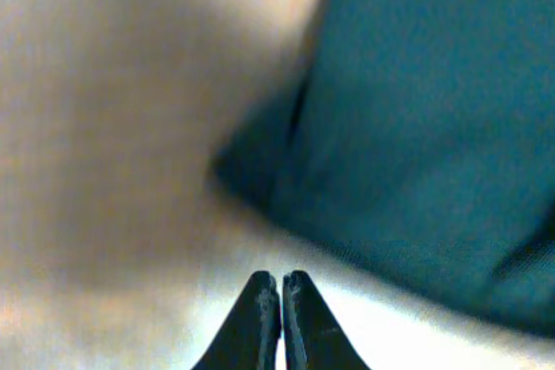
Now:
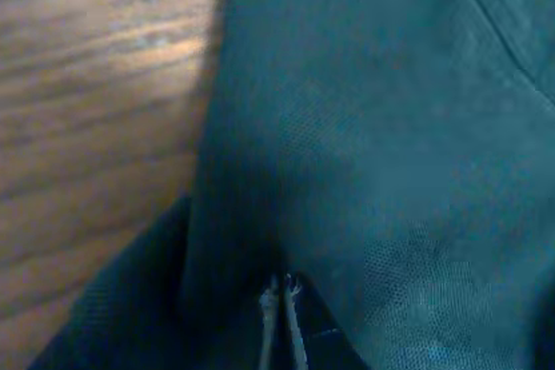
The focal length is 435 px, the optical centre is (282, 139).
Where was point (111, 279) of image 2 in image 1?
[245, 133]
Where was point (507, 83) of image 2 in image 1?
[542, 34]
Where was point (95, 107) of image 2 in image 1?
[241, 27]
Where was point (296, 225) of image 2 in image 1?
[366, 117]
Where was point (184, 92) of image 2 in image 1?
[297, 22]
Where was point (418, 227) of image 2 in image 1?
[455, 131]
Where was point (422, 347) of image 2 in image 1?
[449, 213]
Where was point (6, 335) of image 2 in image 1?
[184, 157]
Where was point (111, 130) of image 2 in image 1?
[250, 42]
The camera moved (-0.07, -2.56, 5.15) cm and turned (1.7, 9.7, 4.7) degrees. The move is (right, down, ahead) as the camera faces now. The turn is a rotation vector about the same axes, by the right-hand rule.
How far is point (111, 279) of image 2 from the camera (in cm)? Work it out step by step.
In image 1: (245, 133)
Lens distortion: small
Corrected for the turn = (245, 133) rotated by (-1.7, -9.7, -4.7) degrees = (169, 152)
Shift in y = 152 - 279 = -127 px
Pixels from centre = 152 - 139 = 13 px
Depth = (focal length * move down - pixels from centre * move ahead) / shift = (435 * (-2.56) - 13 * 5.15) / (-127) = (-1113.6 - 66.95) / (-127) = -1180.55 / (-127) = 9.3 cm
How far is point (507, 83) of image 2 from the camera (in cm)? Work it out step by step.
In image 1: (542, 34)
Lens distortion: small
Corrected for the turn = (542, 34) rotated by (-1.7, -9.7, -4.7) degrees = (441, 39)
Shift in x = 441 - 507 = -66 px
Pixels from centre = 441 - 282 = 159 px
Depth = (focal length * move right - pixels from centre * move ahead) / shift = (435 * (-0.07) - 159 * 5.15) / (-66) = (-30.45 - 818.85) / (-66) = -849.3 / (-66) = 12.9 cm
